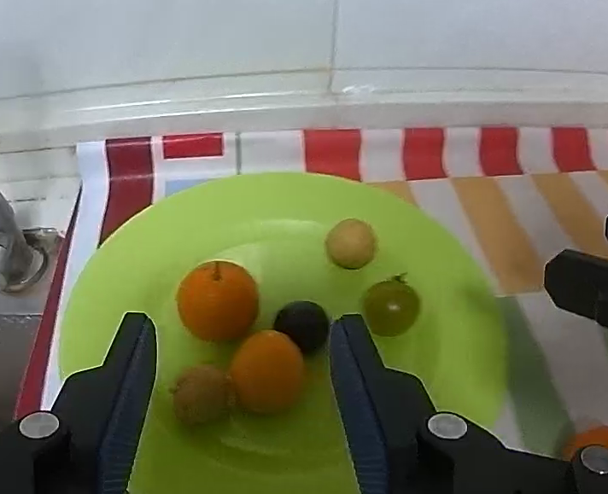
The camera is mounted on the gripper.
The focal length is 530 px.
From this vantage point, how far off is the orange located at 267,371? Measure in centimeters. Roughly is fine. Approximately 22 cm.
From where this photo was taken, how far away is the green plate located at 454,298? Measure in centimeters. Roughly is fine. 27 cm or so.
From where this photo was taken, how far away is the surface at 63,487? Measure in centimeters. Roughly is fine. Approximately 7 cm.
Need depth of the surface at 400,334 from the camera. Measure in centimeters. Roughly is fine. Roughly 26 cm.
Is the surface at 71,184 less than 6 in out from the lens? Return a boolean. False
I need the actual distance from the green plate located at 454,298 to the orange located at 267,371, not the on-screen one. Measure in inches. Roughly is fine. roughly 4 in
